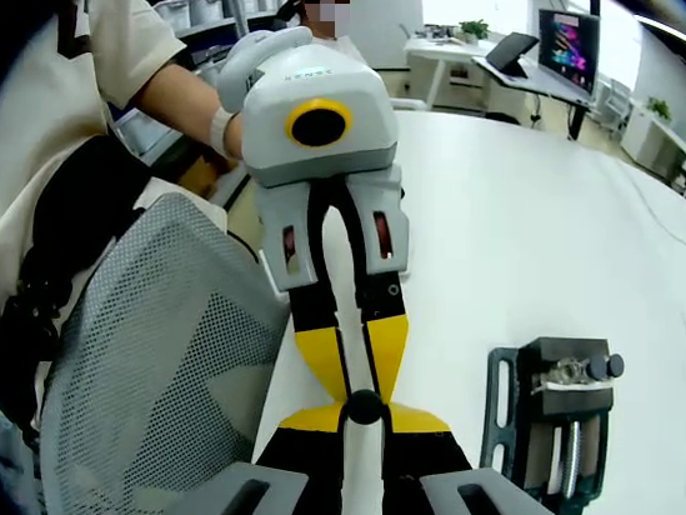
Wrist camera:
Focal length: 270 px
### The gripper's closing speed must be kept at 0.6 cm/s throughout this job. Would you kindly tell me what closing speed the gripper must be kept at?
The gripper's closing speed must be kept at 0.6 cm/s.

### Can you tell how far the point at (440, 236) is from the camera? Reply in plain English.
The distance from the camera to the point at (440, 236) comes out to 11.0 in.

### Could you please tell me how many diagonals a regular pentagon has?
A regular pentagon has five diagonals.

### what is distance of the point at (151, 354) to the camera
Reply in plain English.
The distance between the lens and the point at (151, 354) is 6.3 in.

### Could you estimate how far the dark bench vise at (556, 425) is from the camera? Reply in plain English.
The distance from the camera to the dark bench vise at (556, 425) is 4.9 in.

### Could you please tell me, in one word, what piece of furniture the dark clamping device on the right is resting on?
Table

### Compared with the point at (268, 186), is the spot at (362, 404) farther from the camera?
no

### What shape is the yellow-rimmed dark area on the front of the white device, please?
Round, like an oval

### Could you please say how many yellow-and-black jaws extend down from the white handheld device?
Two jaws

